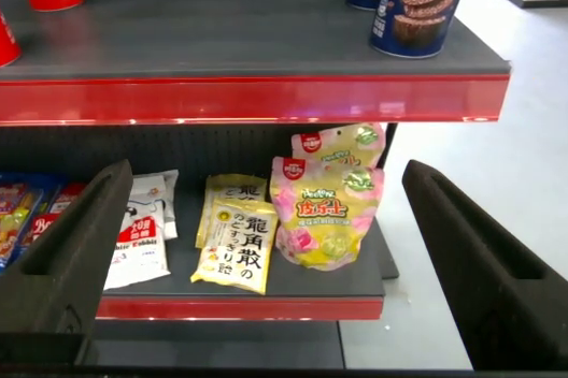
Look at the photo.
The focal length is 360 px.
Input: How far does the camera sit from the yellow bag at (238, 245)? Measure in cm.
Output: 66.2
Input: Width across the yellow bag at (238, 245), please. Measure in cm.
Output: 12.1
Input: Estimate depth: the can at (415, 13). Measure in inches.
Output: 11.7
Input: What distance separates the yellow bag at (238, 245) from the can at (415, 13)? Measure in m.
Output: 0.471
